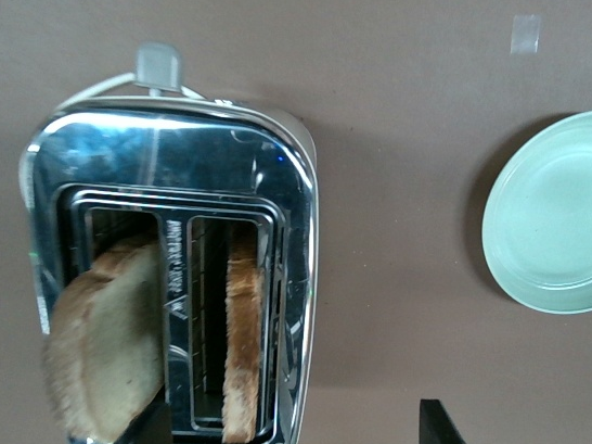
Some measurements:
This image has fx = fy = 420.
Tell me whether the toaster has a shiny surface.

Yes, it is shiny.

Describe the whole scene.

A shiny metallic toaster with bread in its slots sits on the left of a plain brownish surface. A pale green plate is partly visible at the right edge, and a small piece of translucent tape-like material is near the top right. Dark gripper tips show at the bottom edge.

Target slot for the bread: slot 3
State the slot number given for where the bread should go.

Slot 3

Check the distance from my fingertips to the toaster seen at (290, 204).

102 millimetres

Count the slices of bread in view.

There are two slices of bread.

